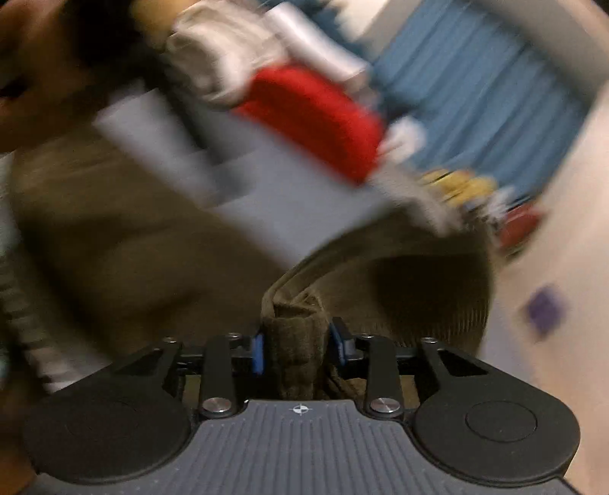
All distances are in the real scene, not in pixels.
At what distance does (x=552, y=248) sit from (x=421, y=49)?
5.358 feet

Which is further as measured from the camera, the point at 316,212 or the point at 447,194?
the point at 447,194

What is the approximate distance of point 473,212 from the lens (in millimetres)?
1447

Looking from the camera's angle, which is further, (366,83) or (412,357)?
(366,83)

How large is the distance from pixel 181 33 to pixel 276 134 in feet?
2.338

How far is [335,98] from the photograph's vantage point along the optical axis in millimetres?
873

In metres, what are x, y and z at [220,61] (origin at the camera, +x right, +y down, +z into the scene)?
(-0.330, -0.755, 0.879)

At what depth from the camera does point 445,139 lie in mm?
1769

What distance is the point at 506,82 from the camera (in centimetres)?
144.6

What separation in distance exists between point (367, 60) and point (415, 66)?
3.463ft

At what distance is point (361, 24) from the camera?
1131 millimetres

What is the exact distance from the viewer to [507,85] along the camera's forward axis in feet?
4.761

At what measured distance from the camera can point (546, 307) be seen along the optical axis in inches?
38.12

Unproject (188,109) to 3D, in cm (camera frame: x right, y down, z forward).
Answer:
(-5.5, -7.0, 11.4)

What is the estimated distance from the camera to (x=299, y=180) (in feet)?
2.313

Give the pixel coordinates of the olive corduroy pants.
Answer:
(295, 343)

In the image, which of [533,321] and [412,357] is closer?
[412,357]

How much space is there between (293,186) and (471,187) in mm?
1280
